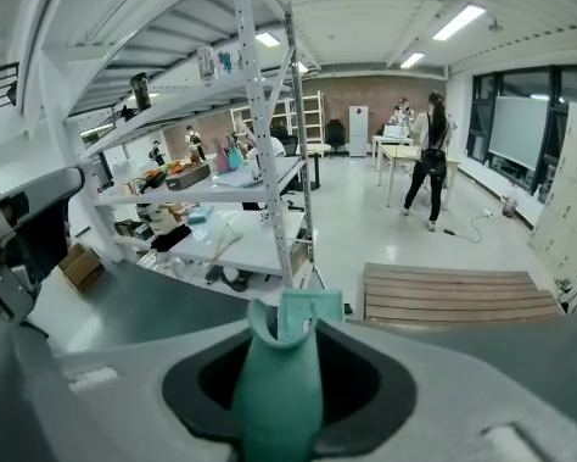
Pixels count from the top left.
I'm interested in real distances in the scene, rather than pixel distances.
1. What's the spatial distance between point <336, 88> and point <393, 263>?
Approximately 203.4 inches
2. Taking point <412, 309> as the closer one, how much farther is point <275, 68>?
Approximately 113.4 inches
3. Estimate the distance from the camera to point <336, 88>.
Approximately 171.1 inches
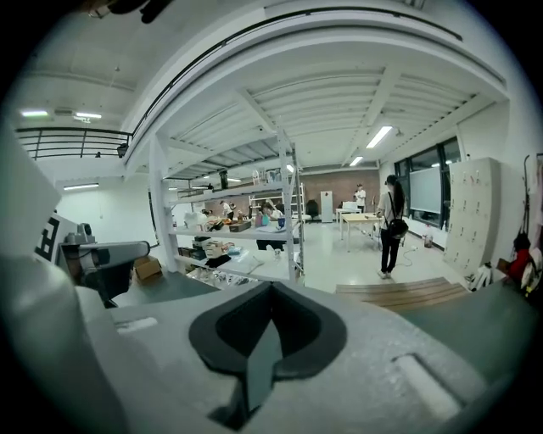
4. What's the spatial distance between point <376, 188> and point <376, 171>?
Approximately 28.2 inches
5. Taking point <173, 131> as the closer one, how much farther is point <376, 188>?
Approximately 102.6 inches
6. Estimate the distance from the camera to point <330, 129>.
Approximately 95.1 inches
